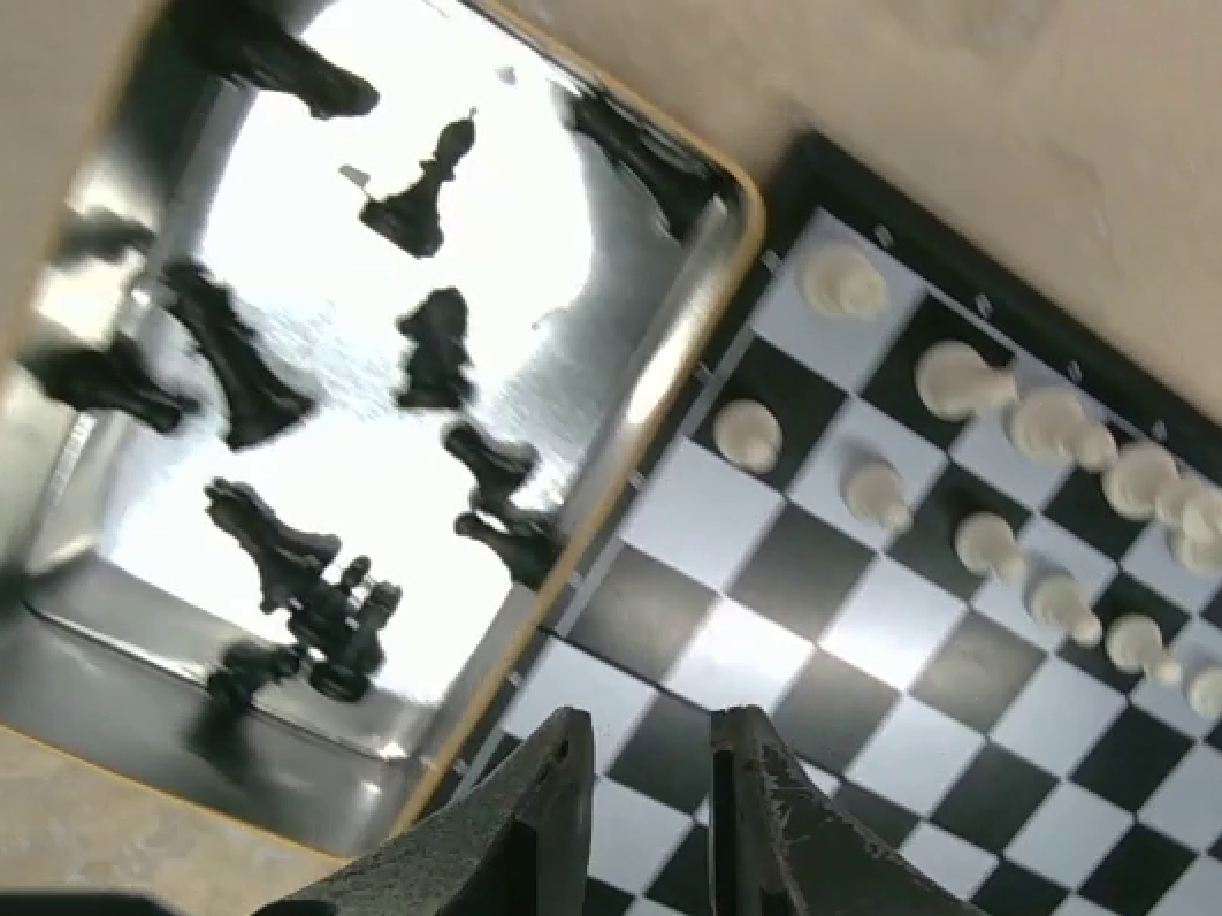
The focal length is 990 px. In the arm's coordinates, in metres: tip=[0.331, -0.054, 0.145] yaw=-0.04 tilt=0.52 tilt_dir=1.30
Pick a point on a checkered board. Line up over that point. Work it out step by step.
Checkered board: pixel (1078, 804)
Where the gripper would land: (626, 518)
Offset right in the image ≈ 0.139 m
Offset up in the image ≈ -0.098 m
Image right, in the arm's axes = (cos(yaw), sin(yaw)) = (cos(-0.04), sin(-0.04)) = (0.999, -0.040)
Image up, in the arm's axes = (-sin(yaw), cos(yaw)) = (0.040, 0.999)
Move = offset right × image right + offset up × image up = 0.139 × (0.999, -0.040) + (-0.098) × (0.040, 0.999) = (0.135, -0.103) m
New position = tip + move = (0.331, -0.054) + (0.135, -0.103) = (0.466, -0.157) m
Length of the move = √(0.135² + (-0.103)²) = 0.170 m
Lined up to begin with (within 0.02 m)? 0.170 ≥ 0.02, so no
